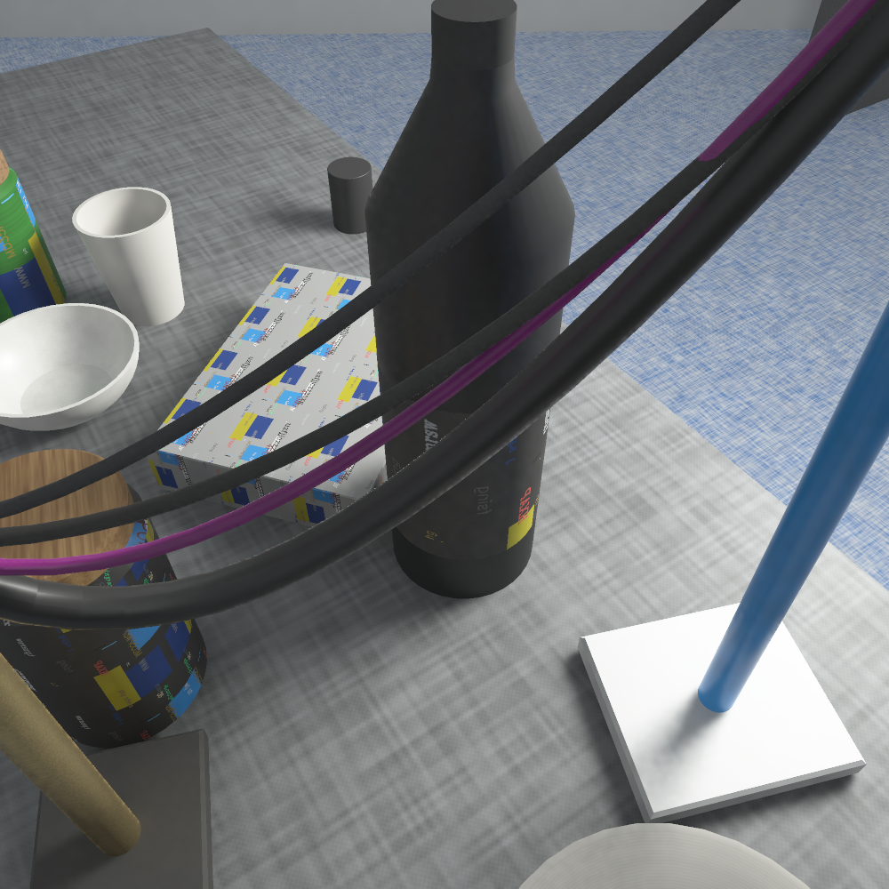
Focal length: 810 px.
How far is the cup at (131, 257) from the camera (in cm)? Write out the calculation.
Physical size ≈ 6.2 cm
Opposite edges: (101, 274), (174, 235)
Size in pixels = √((174 - 101)² + (274 - 235)²) = 83 px
Depth = focal length · physical size / size in pixels = 810 · 6.2 / 83 = 60.5 cm
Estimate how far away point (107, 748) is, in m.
0.411
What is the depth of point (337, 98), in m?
2.781
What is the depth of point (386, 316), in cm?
34.8
